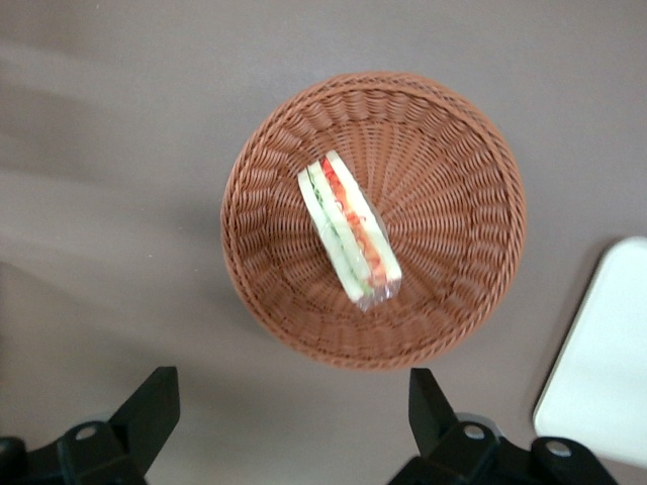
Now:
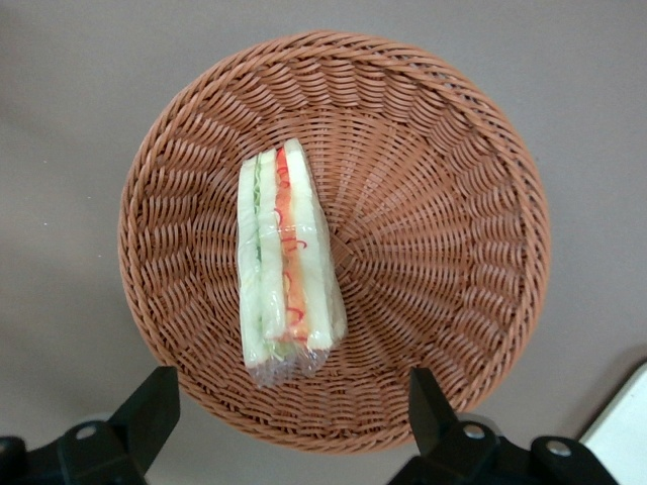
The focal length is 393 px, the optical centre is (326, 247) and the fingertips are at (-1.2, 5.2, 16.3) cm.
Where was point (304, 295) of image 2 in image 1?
[377, 248]
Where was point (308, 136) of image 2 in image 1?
[338, 146]
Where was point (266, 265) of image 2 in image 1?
[343, 237]
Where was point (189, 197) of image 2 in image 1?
[261, 209]
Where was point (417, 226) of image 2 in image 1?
[428, 192]
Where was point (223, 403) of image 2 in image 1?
[321, 350]
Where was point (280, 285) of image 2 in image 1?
[357, 247]
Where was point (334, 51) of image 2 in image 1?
[351, 87]
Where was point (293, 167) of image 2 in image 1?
[338, 169]
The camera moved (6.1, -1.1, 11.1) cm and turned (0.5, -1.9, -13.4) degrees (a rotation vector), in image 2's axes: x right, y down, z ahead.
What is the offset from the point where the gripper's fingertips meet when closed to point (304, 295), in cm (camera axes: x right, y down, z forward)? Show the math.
Match in image 1: (377, 248)
Lens distortion: small
With the camera's turn undone = (377, 248) rotated by (-0.5, 1.9, 13.4) degrees = (388, 265)
Disparity in x = 388 - 304 = 84 px
Pixels from centre = 388 - 326 = 62 px
Depth = (focal length * move right - pixels from centre * move ahead) / disparity = (393 * 6.1 - 62 * 11.1) / 84 = (2397.3 - 688.2) / 84 = 1709.1 / 84 = 20.3 cm
Right of the camera = (x - centre x) * depth / focal length = (304 - 326) * 20.3 / 393 = -1.1 cm
Down from the camera = (y - centre y) * depth / focal length = (295 - 247) * 20.3 / 393 = 2.5 cm
From the fingertips = (right, down, depth) - fingertips = (-1.1, 2.5, 20.3) - (-1.2, 5.2, 16.3) = (0.1, -2.7, 4.0) cm
Is that point where the fingertips would close? no
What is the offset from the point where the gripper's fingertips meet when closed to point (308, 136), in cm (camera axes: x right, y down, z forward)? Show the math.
Match in image 1: (338, 146)
Lens distortion: small
With the camera's turn undone = (338, 146) rotated by (-0.5, 1.9, 13.4) degrees = (374, 156)
Disparity in x = 374 - 308 = 66 px
Pixels from centre = 374 - 326 = 48 px
Depth = (focal length * move right - pixels from centre * move ahead) / disparity = (393 * 6.1 - 48 * 11.1) / 66 = (2397.3 - 532.8) / 66 = 1864.5 / 66 = 28.2 cm
Right of the camera = (x - centre x) * depth / focal length = (308 - 326) * 28.2 / 393 = -1.3 cm
Down from the camera = (y - centre y) * depth / focal length = (136 - 247) * 28.2 / 393 = -8.0 cm
From the fingertips = (right, down, depth) - fingertips = (-1.3, -8.0, 28.2) - (-1.2, 5.2, 16.3) = (-0.1, -13.2, 11.9) cm
Is that point where the fingertips would close? no
